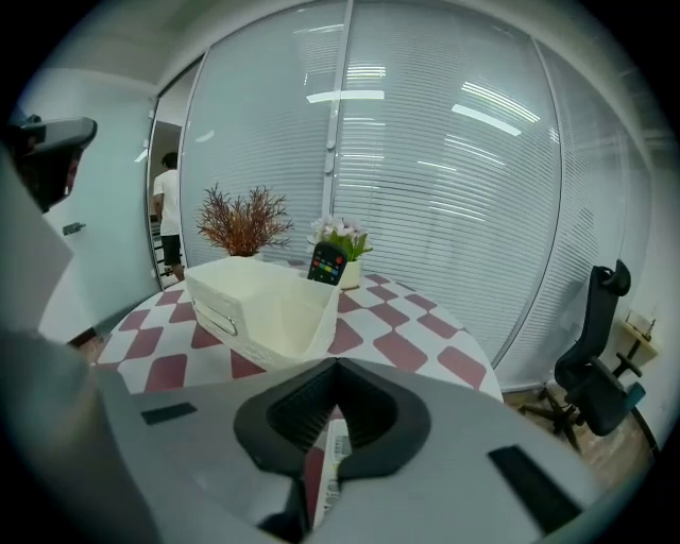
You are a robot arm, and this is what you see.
camera to the black remote control at (326, 261) distance pls
Use cm.
Answer:
21 centimetres
Please tell me the depth of the box at (266, 309) as seen from the camera. Use cm.
Answer:
19 centimetres
What's the z-distance of point (462, 268) from the camera in cm?
Answer:
59 centimetres
Quick one: depth of point (407, 149) in cm?
Answer:
51 centimetres
